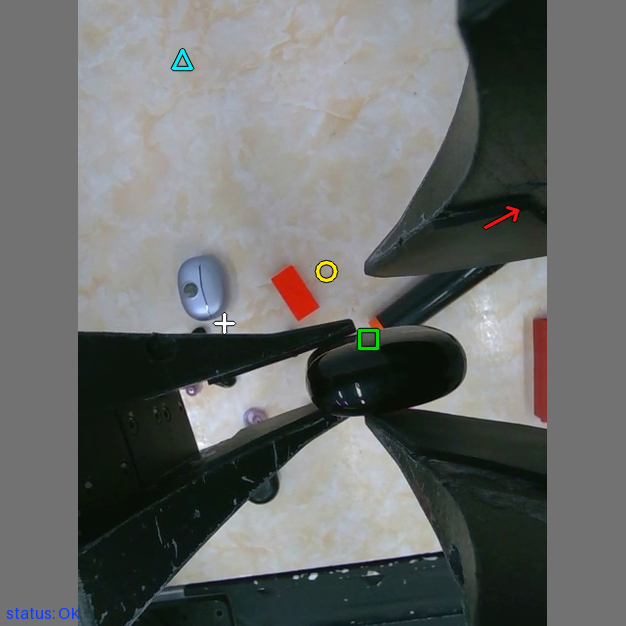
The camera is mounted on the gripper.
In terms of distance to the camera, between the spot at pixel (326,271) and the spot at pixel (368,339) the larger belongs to the spot at pixel (326,271).
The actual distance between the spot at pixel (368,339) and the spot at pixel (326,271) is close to 289 mm.
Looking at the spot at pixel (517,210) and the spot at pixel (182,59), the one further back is the spot at pixel (182,59).
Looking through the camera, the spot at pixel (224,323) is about 438 mm away.
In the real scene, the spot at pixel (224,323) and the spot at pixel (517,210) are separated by 388 mm, point to point.
